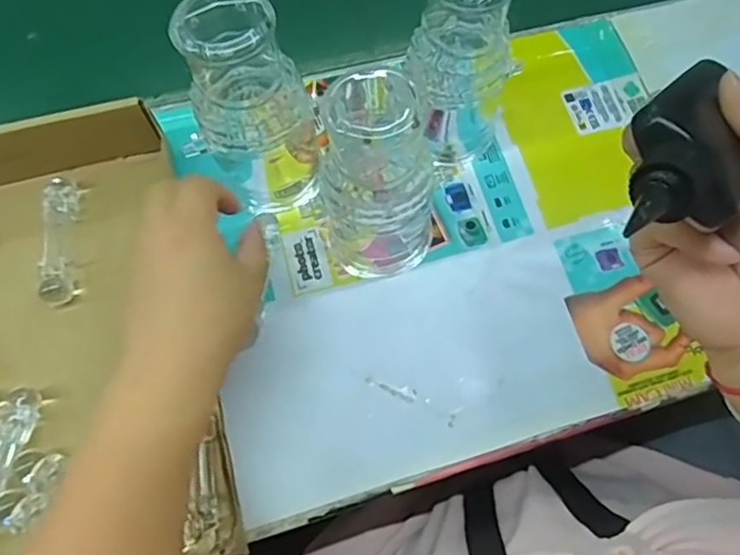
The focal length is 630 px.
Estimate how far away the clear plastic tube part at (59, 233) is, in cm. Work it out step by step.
Edges: (61, 176), (58, 306)
Physical span ≈ 9.3 cm
Span in pixels = √((61 - 58)² + (306 - 176)²) = 130 px
Distance = focal length · physical span / span in pixels = 630 · 9.3 / 130 = 45.1 cm
